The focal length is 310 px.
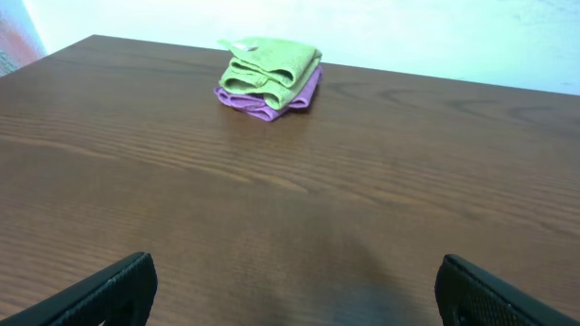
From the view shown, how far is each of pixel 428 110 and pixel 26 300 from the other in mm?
516

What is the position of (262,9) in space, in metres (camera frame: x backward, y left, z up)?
(-0.594, 0.053, 0.298)

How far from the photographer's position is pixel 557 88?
560 mm

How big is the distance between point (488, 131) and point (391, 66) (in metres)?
0.239

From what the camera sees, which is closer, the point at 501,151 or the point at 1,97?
the point at 501,151

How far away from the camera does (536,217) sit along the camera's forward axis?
0.315 metres

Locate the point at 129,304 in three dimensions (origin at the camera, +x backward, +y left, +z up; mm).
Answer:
(-83, 43, -38)

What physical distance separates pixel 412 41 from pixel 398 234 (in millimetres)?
424

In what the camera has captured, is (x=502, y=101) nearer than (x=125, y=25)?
Yes

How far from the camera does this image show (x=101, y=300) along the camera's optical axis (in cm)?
7.1

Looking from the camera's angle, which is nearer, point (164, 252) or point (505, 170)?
point (164, 252)

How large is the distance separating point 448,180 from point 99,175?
0.396 metres

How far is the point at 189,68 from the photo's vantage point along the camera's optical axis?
0.554 metres

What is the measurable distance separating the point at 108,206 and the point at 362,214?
0.836 feet

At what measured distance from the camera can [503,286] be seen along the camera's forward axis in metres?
0.071

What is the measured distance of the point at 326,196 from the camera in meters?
0.329

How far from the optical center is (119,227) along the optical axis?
11.35 inches

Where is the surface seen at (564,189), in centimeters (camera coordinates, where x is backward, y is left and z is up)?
(-35.1, -32.0, -3.1)

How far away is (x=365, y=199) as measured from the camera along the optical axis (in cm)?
32.6

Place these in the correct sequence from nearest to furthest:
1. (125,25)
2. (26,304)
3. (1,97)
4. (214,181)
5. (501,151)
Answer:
1. (26,304)
2. (214,181)
3. (501,151)
4. (1,97)
5. (125,25)

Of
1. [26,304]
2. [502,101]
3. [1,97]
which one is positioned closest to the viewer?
[26,304]

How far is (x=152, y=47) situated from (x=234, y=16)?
0.176 meters

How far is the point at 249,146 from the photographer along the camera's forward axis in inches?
15.28
